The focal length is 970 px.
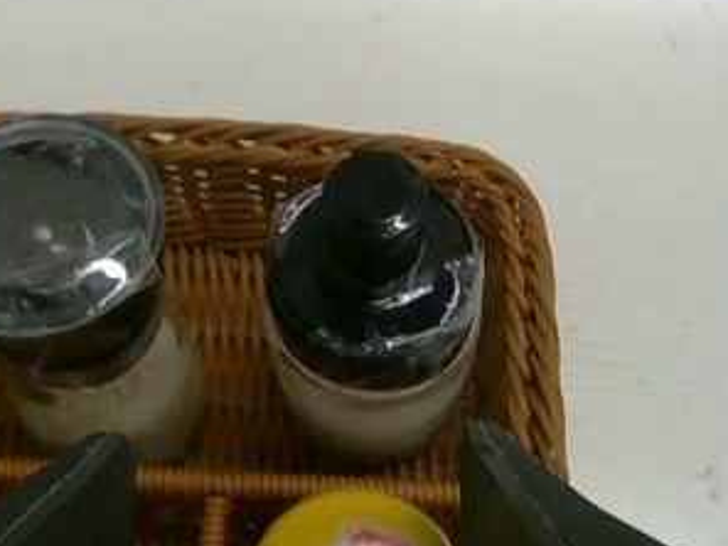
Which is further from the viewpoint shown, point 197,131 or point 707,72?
point 707,72

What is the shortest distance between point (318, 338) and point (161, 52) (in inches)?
9.23

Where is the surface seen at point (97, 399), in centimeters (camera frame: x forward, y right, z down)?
(27.5, -7.7, 3.7)

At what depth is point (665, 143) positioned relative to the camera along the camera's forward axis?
429 mm

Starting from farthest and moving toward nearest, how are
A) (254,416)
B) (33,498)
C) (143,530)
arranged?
(254,416) > (143,530) > (33,498)

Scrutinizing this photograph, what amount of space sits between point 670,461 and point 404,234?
185 mm

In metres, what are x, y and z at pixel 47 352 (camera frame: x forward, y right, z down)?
(0.233, -0.077, 0.020)

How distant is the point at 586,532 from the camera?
9.7cm

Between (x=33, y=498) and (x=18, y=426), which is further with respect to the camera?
(x=18, y=426)

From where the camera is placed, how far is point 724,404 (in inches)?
14.65

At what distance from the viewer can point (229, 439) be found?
0.344 m

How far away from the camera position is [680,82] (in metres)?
0.446

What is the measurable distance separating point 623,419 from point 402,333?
153 mm

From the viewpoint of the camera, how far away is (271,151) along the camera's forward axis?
343 mm

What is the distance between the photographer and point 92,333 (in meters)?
0.232

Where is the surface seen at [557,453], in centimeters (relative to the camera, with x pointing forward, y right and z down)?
(29.1, 5.8, 5.5)

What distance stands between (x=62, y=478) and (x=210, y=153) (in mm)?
235

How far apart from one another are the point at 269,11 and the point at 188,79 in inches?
2.11

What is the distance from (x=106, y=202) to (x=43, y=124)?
0.030 meters

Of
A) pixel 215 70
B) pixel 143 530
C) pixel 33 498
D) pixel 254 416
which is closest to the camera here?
pixel 33 498

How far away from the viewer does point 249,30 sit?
0.445m

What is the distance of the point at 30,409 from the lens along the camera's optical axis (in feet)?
0.936

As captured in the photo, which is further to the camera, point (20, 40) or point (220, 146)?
point (20, 40)
